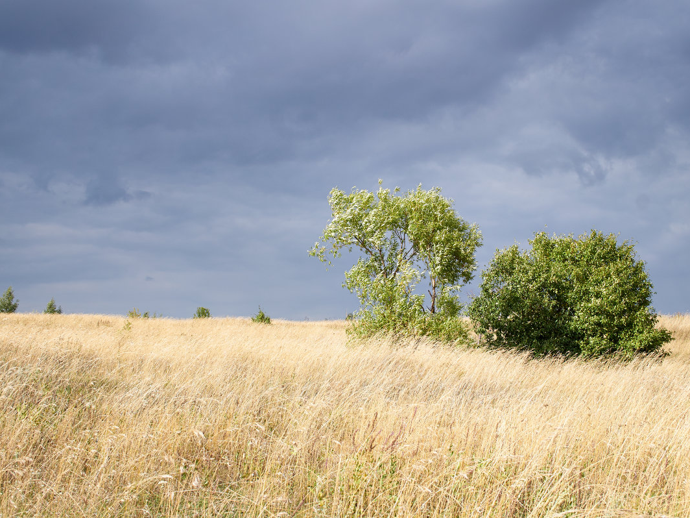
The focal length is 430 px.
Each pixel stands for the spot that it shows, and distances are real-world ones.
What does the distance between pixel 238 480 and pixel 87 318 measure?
31133 mm

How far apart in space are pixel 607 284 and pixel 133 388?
16.4 metres

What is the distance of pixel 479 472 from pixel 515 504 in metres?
0.50

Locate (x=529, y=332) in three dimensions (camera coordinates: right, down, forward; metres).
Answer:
(7.64, 3.05, 17.49)

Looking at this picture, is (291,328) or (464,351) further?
(291,328)

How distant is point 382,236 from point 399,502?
13970mm

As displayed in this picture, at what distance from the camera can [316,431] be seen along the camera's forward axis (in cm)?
623

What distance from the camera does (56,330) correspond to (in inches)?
635

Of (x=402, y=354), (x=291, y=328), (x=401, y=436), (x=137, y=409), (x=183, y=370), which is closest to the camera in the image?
(x=401, y=436)

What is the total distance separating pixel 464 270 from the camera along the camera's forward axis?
18132 millimetres

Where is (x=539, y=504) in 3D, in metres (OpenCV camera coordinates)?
(1.94, 2.45, 4.22)

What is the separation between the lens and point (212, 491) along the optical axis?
15.5 feet

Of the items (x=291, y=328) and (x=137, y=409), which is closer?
(x=137, y=409)

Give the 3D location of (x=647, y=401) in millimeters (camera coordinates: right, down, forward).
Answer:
(6571, 3093, 9135)

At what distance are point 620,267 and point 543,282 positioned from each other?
2838 mm

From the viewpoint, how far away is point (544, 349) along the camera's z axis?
1694 cm

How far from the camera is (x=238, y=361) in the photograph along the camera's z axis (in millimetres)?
10923

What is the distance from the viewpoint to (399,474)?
5.06m

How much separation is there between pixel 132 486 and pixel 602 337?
17.2 m

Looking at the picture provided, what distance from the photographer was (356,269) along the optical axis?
59.2ft

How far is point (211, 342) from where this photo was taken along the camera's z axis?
46.8 feet

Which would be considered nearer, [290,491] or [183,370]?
[290,491]

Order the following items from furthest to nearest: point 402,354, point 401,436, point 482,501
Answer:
point 402,354 → point 401,436 → point 482,501
